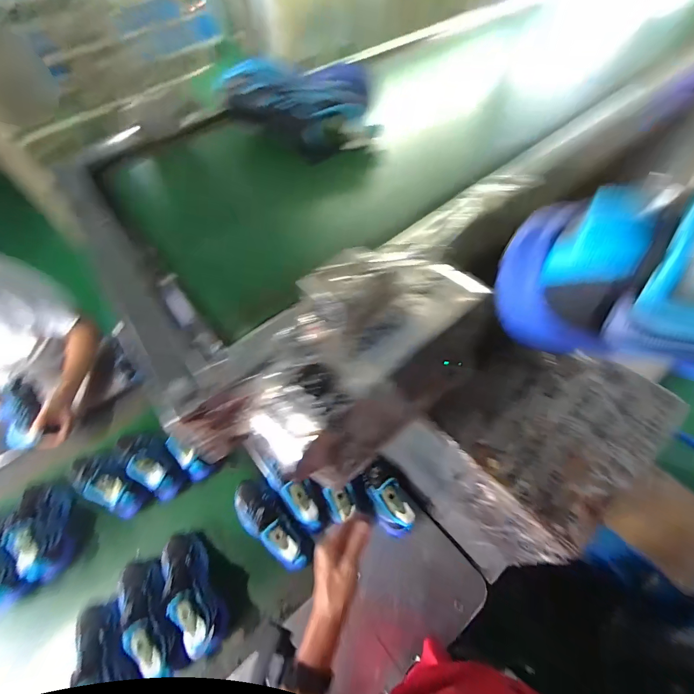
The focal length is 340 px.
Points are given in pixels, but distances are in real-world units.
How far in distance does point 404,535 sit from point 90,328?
1065mm

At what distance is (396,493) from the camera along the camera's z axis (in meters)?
0.738

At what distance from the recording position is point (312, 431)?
10.85 inches

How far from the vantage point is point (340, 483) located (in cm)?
39.8

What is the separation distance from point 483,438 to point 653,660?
1.095m

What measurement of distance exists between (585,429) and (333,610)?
42.3cm

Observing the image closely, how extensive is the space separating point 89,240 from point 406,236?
984mm

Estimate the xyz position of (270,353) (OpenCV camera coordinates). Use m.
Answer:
(-0.068, 0.006, 0.304)

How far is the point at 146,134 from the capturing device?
1.820 feet

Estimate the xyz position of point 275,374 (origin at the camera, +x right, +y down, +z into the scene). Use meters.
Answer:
(-0.062, 0.024, 0.297)

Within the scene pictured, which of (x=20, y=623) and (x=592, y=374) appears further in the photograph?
(x=20, y=623)

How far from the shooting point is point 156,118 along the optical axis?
0.551m

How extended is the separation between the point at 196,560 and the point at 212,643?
157mm

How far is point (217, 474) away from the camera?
2.941ft

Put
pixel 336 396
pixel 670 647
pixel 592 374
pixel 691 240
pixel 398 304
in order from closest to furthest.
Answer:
pixel 691 240 < pixel 336 396 < pixel 398 304 < pixel 592 374 < pixel 670 647

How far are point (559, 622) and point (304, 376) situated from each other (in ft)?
4.833

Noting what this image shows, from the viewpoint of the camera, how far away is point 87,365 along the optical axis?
1038 mm

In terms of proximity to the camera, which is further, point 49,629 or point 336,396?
point 49,629

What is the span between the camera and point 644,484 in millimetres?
1076

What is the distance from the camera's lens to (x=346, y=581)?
0.437 m

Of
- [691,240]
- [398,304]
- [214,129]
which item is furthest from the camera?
[214,129]

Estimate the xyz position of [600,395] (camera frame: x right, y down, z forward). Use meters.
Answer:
(0.371, 0.071, 0.497)
